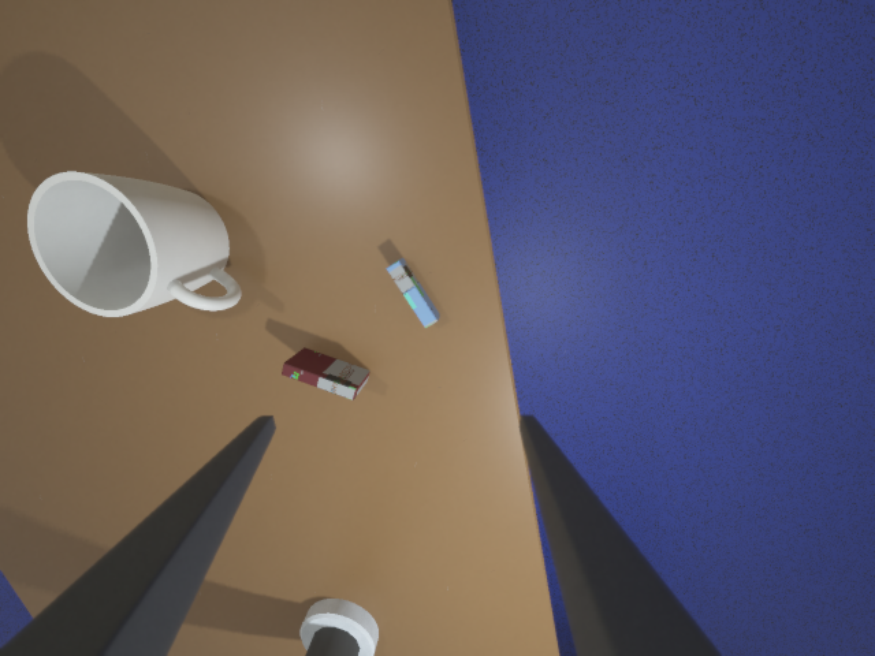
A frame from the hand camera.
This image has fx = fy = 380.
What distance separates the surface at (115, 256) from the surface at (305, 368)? approx. 7.0 in
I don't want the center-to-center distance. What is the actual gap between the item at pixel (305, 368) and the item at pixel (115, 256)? approx. 2.3 in
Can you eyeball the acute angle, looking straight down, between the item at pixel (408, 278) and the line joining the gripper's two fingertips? approx. 57°
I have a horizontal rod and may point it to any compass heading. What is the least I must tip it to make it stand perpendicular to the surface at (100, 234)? approx. 5°
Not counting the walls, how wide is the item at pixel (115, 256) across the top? approx. 3.4 in
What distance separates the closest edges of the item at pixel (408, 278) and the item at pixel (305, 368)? approx. 2.8 in
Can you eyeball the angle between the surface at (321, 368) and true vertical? approx. 1°
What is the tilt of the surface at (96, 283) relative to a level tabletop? approx. 88°
